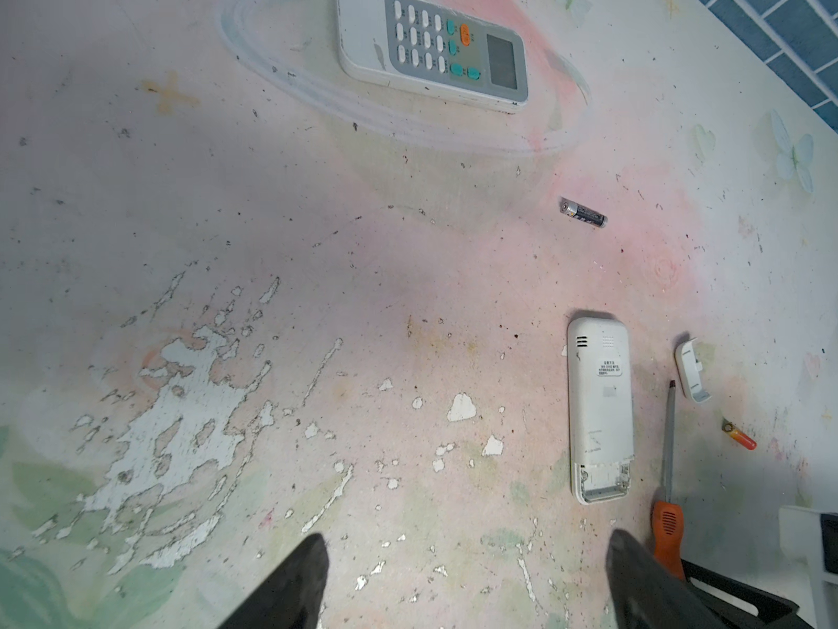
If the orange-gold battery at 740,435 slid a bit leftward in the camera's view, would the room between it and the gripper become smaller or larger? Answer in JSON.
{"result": "smaller"}
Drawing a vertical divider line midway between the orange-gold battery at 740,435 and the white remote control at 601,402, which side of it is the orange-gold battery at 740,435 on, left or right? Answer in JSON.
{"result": "right"}
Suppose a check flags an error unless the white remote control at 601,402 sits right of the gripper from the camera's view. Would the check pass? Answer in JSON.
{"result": "yes"}
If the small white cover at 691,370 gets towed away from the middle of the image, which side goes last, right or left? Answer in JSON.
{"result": "left"}
